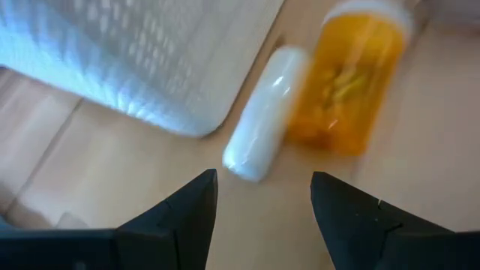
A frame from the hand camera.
- Before approaching the white cylinder at x=259, y=124, how far must I move horizontally and vertically to be lined up, in mm? Just the number. Positive means right and up.
= (0, 15)
- Looking at the image, does the orange bottle at x=349, y=75 sit to the right of the end effector?
= Yes.
- What is the distance between the camera and the orange bottle at x=349, y=75, in mm? Just the number.
= 130
